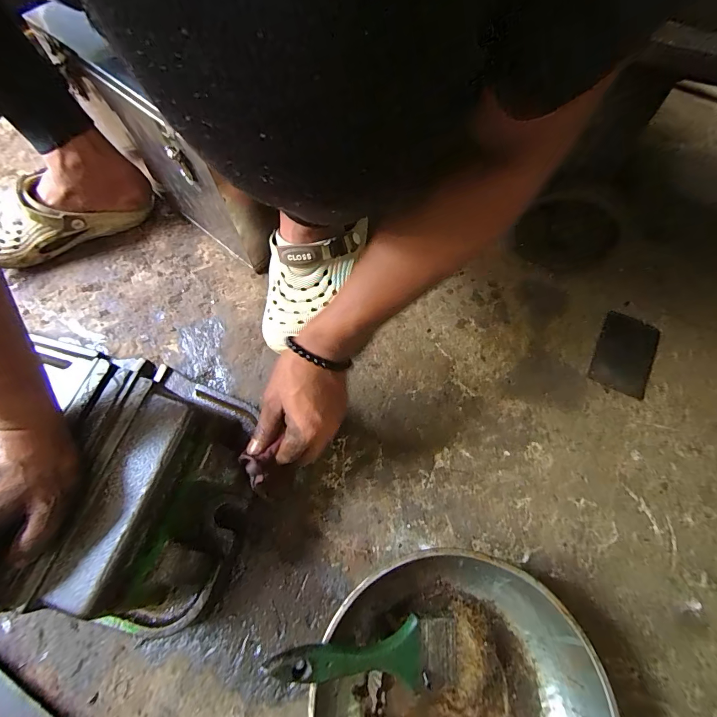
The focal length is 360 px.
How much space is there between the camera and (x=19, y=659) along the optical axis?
37.3cm

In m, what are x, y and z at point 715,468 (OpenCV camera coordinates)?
(0.419, 0.129, 0.426)

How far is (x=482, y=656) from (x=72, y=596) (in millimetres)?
346

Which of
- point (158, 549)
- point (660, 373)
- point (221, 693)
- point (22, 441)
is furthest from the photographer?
point (660, 373)

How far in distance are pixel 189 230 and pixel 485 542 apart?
61.4 cm

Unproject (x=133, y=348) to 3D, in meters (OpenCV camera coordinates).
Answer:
(-0.312, -0.014, 0.504)

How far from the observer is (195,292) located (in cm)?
54.1

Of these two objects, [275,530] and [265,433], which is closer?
[265,433]

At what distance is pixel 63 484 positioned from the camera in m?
0.278

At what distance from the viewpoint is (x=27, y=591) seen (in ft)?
0.911

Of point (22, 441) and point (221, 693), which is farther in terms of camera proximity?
point (221, 693)

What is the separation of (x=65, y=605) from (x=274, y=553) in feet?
0.593

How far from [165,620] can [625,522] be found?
0.495 meters

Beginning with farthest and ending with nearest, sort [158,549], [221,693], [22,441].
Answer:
1. [221,693]
2. [158,549]
3. [22,441]

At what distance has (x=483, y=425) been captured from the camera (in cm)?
45.3

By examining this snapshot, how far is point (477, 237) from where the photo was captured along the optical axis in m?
0.259

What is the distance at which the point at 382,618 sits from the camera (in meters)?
0.369

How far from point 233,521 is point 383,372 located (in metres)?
0.248

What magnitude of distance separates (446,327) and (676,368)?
11.96 inches

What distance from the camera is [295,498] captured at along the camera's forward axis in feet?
1.376

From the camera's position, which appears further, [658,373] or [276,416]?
[658,373]

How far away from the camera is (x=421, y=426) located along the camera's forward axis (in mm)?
454

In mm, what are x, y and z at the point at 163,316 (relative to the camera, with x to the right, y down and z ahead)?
(-282, -61, 527)
